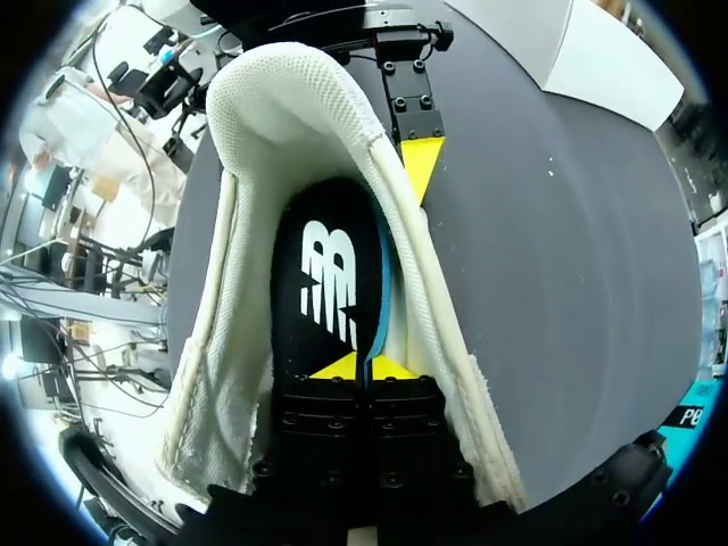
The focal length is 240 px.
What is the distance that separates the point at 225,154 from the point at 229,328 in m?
0.062

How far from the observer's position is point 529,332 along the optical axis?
11.9cm

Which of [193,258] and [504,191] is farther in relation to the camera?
[193,258]

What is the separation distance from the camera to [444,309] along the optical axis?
0.232 ft

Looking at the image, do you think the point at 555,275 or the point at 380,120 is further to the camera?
the point at 380,120

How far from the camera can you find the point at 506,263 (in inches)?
5.14

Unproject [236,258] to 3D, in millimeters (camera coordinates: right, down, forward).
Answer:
(-46, -3, 77)

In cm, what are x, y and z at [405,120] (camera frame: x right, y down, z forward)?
(1.7, -6.4, 8.9)

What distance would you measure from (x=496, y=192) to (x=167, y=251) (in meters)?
1.057

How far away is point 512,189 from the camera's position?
13.9cm

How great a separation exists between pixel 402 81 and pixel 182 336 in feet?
0.808

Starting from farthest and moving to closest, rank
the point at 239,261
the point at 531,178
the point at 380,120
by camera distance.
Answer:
the point at 380,120 > the point at 531,178 > the point at 239,261

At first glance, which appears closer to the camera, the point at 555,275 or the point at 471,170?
the point at 555,275

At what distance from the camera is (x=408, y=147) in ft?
0.308

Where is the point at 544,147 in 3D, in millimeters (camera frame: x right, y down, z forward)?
(148, -100, 140)

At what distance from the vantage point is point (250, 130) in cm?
6.6

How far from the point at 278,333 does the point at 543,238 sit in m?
0.177

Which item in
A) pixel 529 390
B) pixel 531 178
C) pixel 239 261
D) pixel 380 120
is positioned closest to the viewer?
pixel 239 261

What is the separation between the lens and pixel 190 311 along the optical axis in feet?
0.547

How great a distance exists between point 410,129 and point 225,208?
8.0 centimetres

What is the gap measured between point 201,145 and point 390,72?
25.7cm

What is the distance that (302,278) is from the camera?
5.03 inches

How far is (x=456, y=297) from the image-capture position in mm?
132
